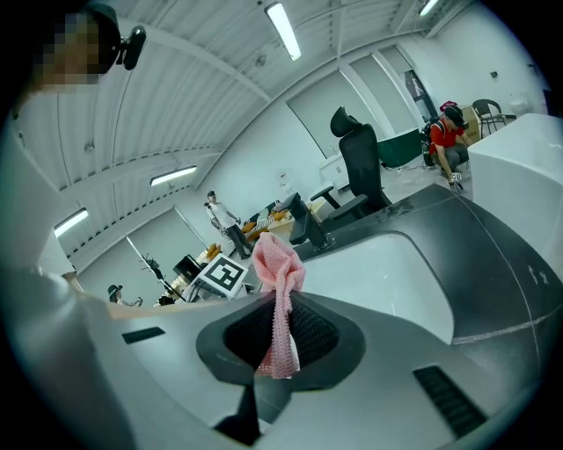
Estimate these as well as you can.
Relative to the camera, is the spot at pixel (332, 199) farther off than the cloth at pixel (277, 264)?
Yes
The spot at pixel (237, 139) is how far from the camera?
10 ft
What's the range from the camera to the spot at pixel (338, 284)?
1 ft
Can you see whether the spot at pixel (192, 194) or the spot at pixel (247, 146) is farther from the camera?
The spot at pixel (192, 194)
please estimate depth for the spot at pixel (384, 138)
8 ft
